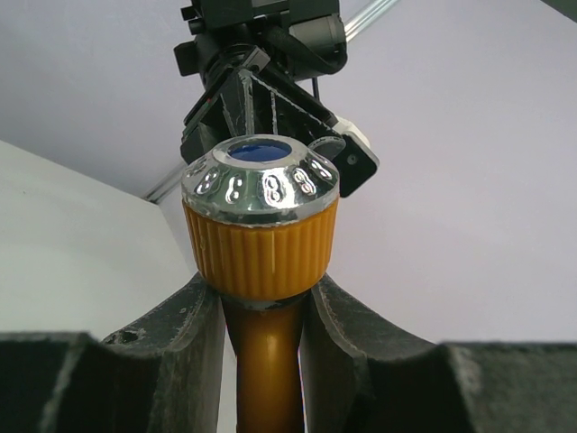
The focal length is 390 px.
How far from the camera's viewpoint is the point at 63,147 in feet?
2.525

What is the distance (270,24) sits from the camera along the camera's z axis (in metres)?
0.304

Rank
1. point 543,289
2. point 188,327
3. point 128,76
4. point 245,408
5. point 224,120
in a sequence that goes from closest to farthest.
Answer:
point 188,327 → point 245,408 → point 224,120 → point 543,289 → point 128,76

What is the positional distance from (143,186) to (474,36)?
82.9 centimetres

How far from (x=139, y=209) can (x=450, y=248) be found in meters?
0.669

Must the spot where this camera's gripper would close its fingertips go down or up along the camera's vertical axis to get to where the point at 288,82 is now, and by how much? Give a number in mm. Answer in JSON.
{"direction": "up", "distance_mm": 104}

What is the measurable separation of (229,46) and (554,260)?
0.662 metres

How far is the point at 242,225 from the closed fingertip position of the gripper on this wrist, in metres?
0.063

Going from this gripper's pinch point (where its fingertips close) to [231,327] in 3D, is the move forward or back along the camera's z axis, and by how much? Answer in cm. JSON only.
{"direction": "back", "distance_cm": 3.8}

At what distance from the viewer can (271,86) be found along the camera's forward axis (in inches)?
9.55

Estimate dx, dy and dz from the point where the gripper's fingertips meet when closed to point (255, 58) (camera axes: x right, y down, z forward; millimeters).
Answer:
(-10, -111, 80)

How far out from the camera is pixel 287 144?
102mm

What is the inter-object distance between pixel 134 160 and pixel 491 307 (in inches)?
31.58

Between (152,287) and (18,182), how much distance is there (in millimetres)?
290

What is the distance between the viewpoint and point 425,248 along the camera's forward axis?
761mm

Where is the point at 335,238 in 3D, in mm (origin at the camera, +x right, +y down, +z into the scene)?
(98, 47, 829)

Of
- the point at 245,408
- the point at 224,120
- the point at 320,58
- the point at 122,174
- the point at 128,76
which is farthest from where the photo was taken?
the point at 122,174

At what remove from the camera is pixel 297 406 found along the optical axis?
10.9cm

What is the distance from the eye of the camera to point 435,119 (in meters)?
0.811

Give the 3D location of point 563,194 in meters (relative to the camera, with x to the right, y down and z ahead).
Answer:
(0.479, -0.039, 0.699)

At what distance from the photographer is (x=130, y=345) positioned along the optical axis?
6.7 cm

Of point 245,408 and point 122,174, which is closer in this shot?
point 245,408

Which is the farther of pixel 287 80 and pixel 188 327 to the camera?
pixel 287 80

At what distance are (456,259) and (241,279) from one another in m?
0.719

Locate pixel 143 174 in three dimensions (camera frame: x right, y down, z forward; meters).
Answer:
(-0.361, -0.104, 0.950)

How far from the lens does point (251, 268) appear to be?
0.095 meters

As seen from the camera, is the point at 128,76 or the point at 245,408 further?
the point at 128,76
